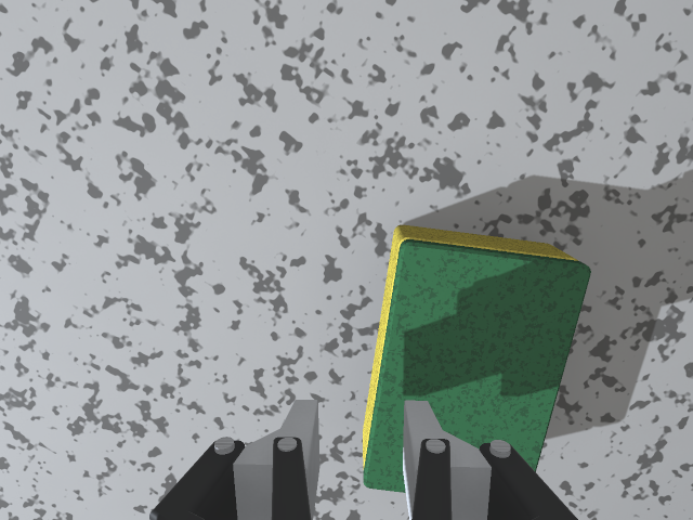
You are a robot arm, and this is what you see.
The sponge near (x=470, y=342) is at a depth of 15.1cm.
Weighing the spot at (x=409, y=236) against the spot at (x=46, y=205) for camera distance, the nearer is the spot at (x=409, y=236).
Comparing the spot at (x=335, y=286) with the spot at (x=494, y=316), the object at greater depth is the spot at (x=335, y=286).
Measured from the camera, the spot at (x=14, y=82) is 16.3cm away.
From the lens, the spot at (x=303, y=361) is about 18.9cm away.
In this image, the depth of the spot at (x=460, y=174) is roughly 16.8cm.
